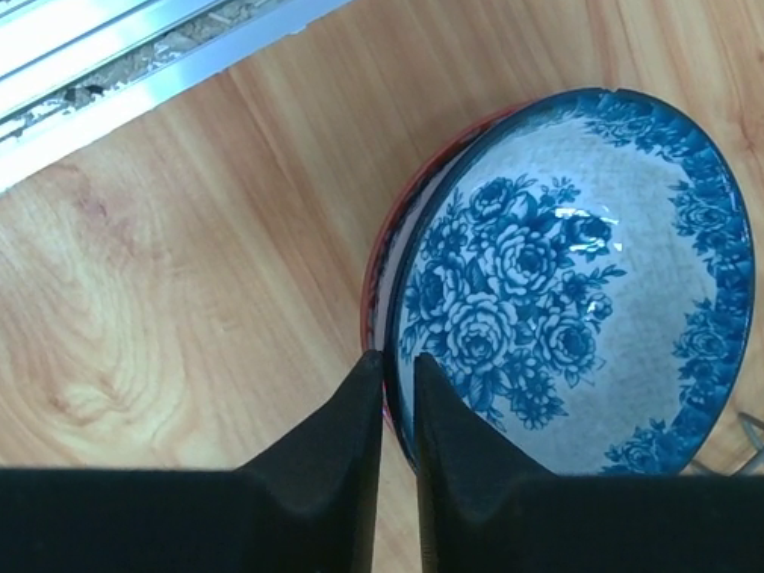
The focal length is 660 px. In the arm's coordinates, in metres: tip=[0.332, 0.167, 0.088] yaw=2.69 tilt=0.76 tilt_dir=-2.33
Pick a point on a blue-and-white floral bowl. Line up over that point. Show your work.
Blue-and-white floral bowl: pixel (572, 284)
Spot straight below the gripper: (336, 302)
Error right in the picture ≈ 0.065 m
Error up in the picture ≈ 0.010 m
Picture right, in the arm's axes = (cos(yaw), sin(yaw)) = (cos(2.69), sin(2.69)) = (-0.900, 0.436)
Picture up, in the arm's axes = (-sin(yaw), cos(yaw)) = (-0.436, -0.900)
Move = error right × picture right + error up × picture up = 0.065 × (-0.900, 0.436) + 0.010 × (-0.436, -0.900) = (-0.063, 0.019) m
Target = tip + move = (0.332, 0.167) + (-0.063, 0.019) = (0.269, 0.186) m
Distance to move = √((-0.063)² + 0.019²) = 0.066 m
Lined up to begin with (within 0.02 m)? 0.066 ≥ 0.02, so no
